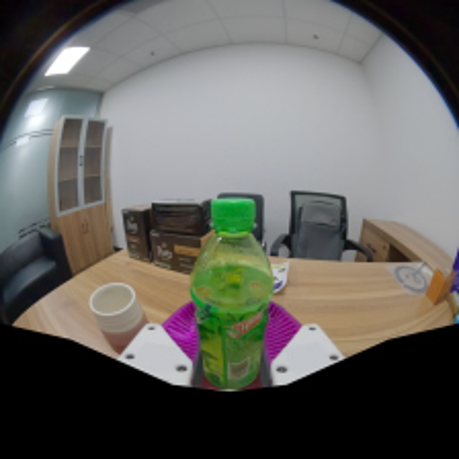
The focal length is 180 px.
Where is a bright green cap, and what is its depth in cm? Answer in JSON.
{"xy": [232, 216], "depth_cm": 9.5}
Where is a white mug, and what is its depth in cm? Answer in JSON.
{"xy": [126, 320], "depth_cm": 17.7}
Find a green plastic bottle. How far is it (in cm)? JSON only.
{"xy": [232, 277], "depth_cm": 9.1}
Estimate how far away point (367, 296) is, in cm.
28.6
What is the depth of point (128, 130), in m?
1.796
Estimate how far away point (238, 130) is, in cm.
153.1
